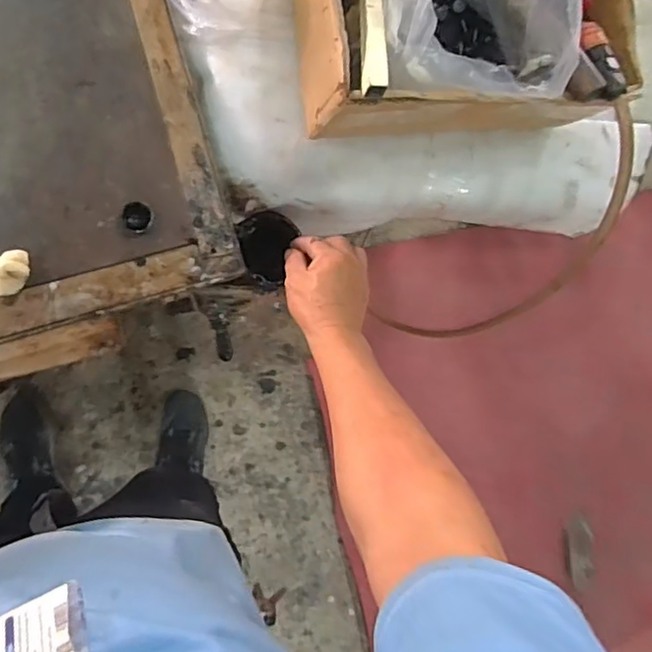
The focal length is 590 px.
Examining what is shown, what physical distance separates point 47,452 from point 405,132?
0.957 metres

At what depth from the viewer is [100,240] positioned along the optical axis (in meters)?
0.544

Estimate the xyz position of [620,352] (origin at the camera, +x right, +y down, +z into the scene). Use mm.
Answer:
(639, 47, 1452)

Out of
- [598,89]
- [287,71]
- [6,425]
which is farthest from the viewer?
[6,425]

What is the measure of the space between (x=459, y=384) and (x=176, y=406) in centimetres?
69.8

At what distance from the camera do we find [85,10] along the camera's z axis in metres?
0.533

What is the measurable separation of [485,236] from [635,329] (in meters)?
0.413

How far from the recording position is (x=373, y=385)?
49.8 cm

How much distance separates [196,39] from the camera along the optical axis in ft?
1.880

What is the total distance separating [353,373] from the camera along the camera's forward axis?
509mm

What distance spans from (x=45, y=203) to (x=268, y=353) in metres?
0.810

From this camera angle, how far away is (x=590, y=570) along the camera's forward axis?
148.1 centimetres

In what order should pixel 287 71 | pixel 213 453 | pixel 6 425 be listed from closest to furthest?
pixel 287 71, pixel 6 425, pixel 213 453

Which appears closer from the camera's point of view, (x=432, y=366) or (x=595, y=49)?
(x=595, y=49)

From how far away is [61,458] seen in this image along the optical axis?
117.6cm

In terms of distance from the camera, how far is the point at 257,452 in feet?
4.250

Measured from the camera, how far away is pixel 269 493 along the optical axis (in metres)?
1.307

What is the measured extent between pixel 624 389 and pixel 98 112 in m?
1.326

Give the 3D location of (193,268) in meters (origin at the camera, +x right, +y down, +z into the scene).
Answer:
(-0.132, -0.057, 0.566)

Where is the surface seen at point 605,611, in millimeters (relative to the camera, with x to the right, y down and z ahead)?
(589, 610, 1475)

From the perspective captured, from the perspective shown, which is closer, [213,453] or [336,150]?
[336,150]

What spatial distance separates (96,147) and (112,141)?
0.017 m

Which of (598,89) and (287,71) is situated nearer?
(598,89)
